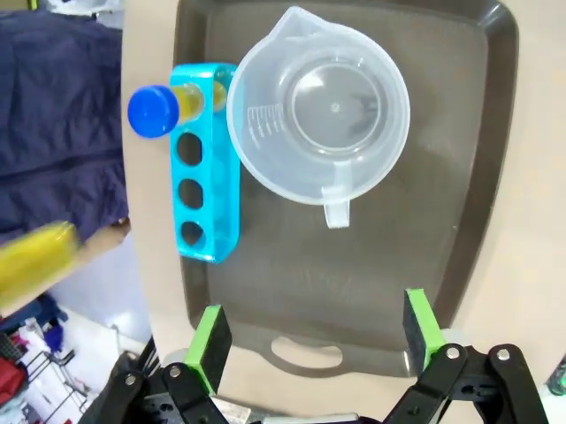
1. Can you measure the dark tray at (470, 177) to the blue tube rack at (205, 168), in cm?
roughly 22.4 centimeters
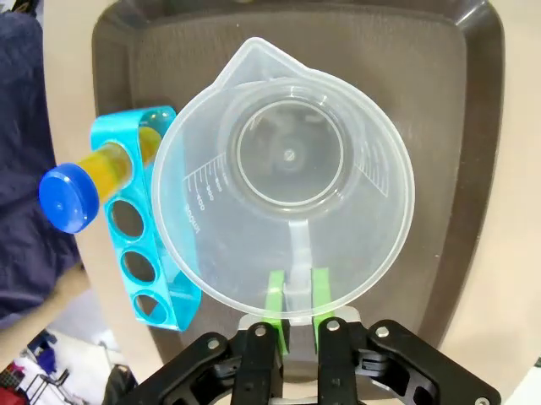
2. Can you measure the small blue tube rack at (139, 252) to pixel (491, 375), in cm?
roughly 45.2 centimeters
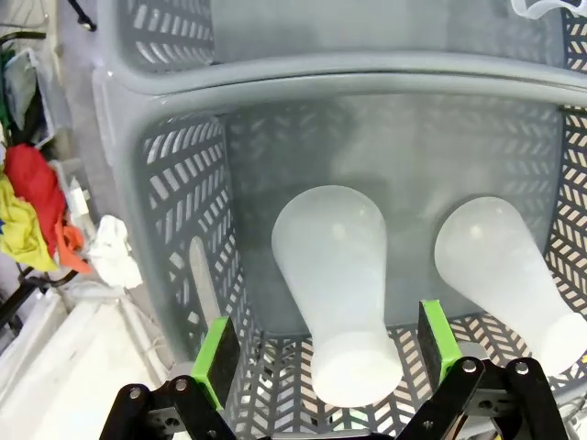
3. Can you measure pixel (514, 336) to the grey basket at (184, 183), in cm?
roughly 30.0 centimeters
